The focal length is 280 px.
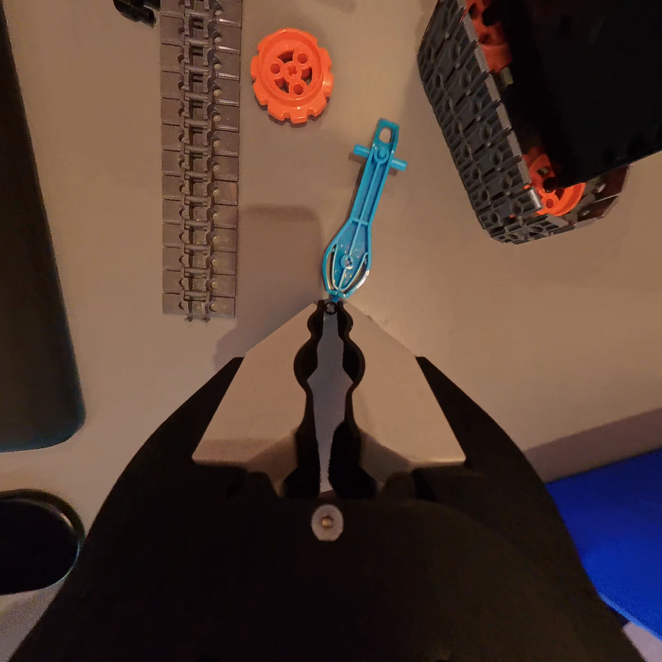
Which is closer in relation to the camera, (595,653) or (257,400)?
(595,653)

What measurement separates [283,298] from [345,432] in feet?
0.292

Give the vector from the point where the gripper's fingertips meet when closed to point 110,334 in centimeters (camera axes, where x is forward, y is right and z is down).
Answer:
(0.1, -12.2, 1.7)

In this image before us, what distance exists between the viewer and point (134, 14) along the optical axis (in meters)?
0.133

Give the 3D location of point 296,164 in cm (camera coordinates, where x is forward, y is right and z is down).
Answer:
(15.0, -1.9, -9.0)

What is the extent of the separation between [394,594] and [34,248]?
0.201 metres

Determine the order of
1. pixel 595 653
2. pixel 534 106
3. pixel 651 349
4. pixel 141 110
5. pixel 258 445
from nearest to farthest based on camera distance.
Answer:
pixel 595 653 → pixel 258 445 → pixel 534 106 → pixel 141 110 → pixel 651 349

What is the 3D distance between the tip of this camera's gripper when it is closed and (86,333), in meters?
0.136

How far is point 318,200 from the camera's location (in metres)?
0.153

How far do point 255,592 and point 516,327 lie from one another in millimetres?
182

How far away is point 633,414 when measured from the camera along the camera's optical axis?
0.181 meters

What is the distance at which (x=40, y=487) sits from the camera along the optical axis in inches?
6.33

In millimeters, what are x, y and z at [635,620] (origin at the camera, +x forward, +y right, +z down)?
(103, 113, 107)

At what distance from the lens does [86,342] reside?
0.502ft

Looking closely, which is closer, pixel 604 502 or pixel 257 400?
pixel 257 400

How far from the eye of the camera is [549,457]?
0.593ft

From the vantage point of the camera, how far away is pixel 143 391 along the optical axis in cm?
15.9

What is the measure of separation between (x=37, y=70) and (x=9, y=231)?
0.081 meters

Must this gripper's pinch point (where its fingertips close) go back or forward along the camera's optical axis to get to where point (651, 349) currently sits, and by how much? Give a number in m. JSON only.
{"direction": "forward", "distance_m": 0.023}

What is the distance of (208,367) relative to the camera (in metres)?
0.160

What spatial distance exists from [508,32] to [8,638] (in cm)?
41.9

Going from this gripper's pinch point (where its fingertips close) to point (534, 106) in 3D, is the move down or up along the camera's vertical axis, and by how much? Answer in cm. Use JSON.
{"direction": "up", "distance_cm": 8.1}

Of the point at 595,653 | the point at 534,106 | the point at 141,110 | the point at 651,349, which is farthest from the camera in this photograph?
the point at 651,349

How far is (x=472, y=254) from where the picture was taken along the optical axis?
0.531 feet

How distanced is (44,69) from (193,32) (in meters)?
0.075

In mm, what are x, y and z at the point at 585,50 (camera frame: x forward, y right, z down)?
(92, 84, -93)
